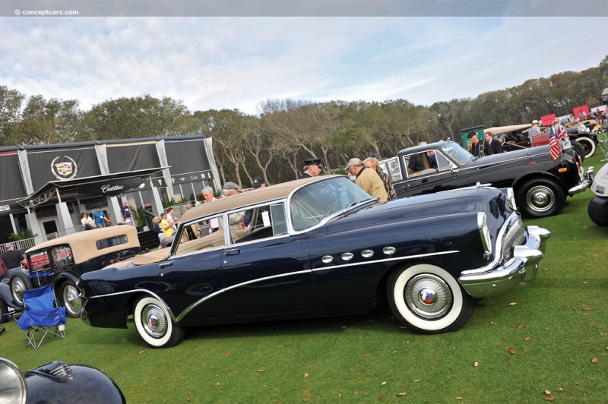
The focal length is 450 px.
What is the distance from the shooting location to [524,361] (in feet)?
11.3

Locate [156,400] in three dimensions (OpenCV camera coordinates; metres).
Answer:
(-1.40, 1.90, 4.31)

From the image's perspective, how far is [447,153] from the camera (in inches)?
369

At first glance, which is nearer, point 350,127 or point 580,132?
point 580,132

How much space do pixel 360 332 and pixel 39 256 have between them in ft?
29.1

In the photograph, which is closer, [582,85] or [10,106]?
[10,106]

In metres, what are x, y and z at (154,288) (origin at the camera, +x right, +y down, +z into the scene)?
(-1.85, 1.07, 5.59)

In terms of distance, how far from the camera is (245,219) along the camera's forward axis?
517 cm

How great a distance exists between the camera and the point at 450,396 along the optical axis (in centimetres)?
319

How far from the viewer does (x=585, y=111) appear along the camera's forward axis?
41.4 meters

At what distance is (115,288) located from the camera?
5.93 meters

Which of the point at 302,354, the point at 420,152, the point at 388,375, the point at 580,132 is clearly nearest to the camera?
the point at 388,375

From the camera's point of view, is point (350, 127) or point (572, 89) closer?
point (350, 127)

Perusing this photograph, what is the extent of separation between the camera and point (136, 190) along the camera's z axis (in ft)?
119

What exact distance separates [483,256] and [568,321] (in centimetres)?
95

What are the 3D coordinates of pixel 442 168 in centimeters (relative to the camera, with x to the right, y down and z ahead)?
(289, -69, 940)

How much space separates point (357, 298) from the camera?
4.46 metres

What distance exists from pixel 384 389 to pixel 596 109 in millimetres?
49072

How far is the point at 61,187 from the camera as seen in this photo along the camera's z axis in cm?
2391

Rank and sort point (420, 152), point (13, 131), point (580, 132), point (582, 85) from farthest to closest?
point (582, 85) → point (13, 131) → point (580, 132) → point (420, 152)

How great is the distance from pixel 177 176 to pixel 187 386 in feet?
121

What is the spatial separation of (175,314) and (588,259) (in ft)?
16.8

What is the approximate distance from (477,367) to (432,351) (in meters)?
0.48
